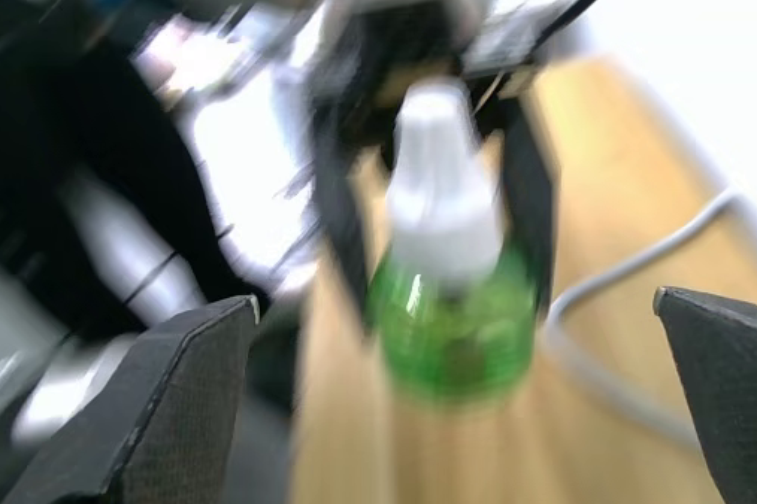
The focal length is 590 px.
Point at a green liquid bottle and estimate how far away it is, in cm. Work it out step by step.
Pixel: (450, 288)
Opposite edges: (377, 268), (502, 226)
Apparent size = sqrt((502 - 377)^2 + (268 - 226)^2) = 132 px
Actual size: about 3.4 cm
Depth = focal length * actual size / apparent size = 590 * 3.4 / 132 = 15.2 cm
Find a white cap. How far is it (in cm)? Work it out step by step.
Pixel: (444, 209)
Opposite edges: (388, 188), (489, 178)
Apparent size = sqrt((489 - 388)^2 + (188 - 178)^2) = 101 px
Actual size: about 2.3 cm
Depth = focal length * actual size / apparent size = 590 * 2.3 / 101 = 13.4 cm
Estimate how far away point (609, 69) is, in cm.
60.2
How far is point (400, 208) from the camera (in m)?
0.13
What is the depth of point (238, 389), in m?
0.10
